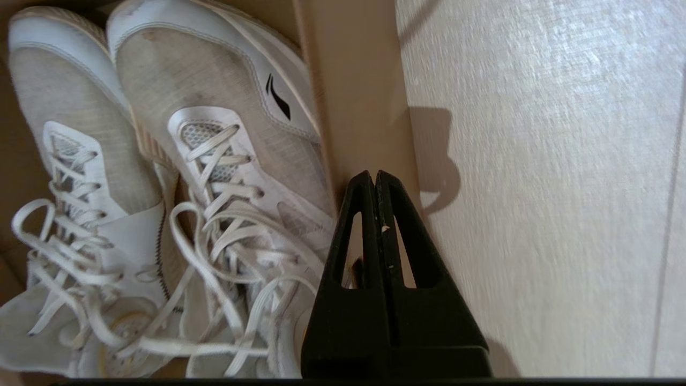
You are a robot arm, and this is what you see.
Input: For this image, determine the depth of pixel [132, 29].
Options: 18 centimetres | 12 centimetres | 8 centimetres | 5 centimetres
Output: 18 centimetres
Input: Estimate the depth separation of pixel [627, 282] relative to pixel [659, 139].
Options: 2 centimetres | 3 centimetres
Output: 3 centimetres
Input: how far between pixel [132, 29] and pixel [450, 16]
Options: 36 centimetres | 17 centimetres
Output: 17 centimetres
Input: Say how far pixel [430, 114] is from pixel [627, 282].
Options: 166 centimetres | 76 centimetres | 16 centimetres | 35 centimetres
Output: 16 centimetres
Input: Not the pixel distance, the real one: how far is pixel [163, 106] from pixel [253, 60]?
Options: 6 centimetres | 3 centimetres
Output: 6 centimetres
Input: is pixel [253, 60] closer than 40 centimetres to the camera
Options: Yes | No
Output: Yes
